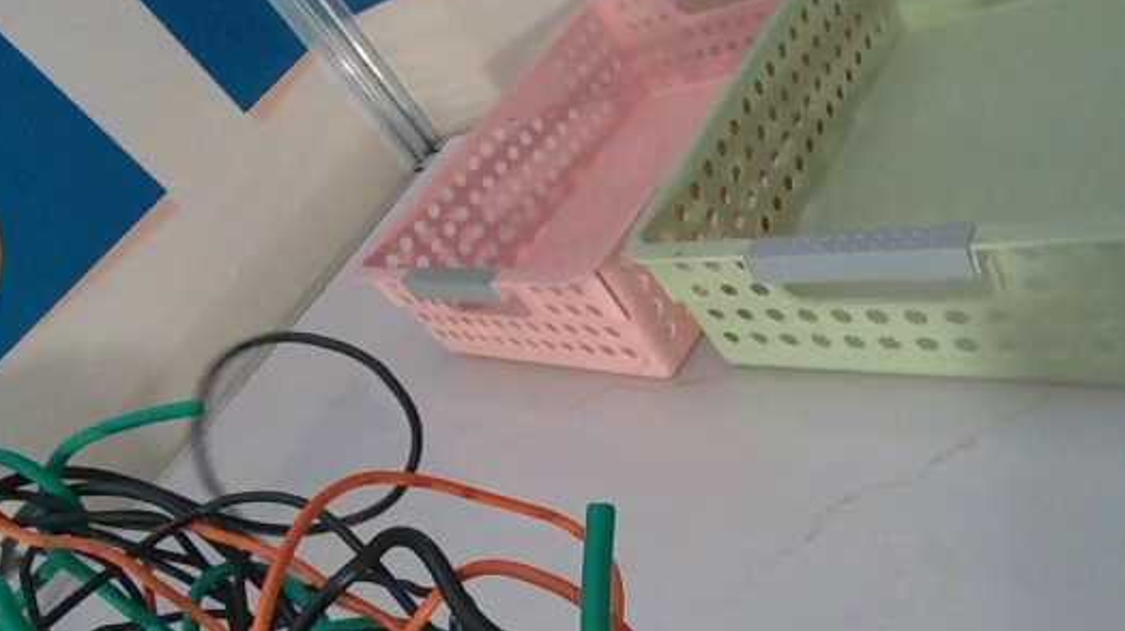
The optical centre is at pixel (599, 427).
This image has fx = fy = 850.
Q1. Using the camera axes x right, y down, z forward, what are the x, y, z coordinates of the grey handle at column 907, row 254 in cm?
A1. [9.6, -5.4, 26.3]

